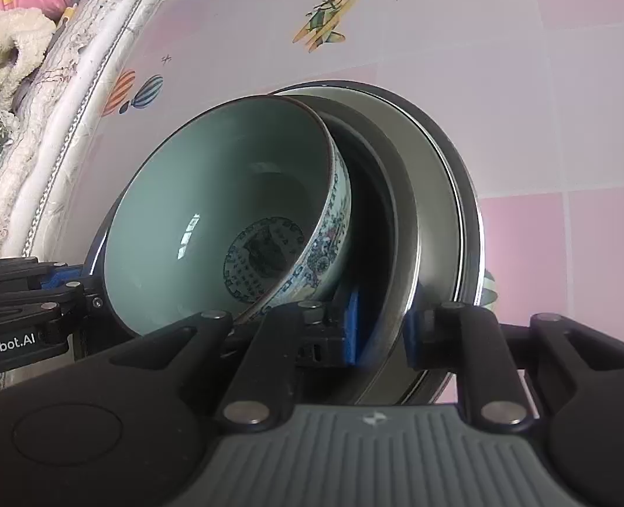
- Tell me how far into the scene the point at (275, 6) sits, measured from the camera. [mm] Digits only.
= 339
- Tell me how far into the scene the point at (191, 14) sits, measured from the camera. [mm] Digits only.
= 421
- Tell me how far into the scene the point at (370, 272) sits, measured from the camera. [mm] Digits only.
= 133
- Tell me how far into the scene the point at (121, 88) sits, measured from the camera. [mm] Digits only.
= 439
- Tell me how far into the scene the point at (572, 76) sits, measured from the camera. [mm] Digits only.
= 183
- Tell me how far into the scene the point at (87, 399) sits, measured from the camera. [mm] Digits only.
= 61
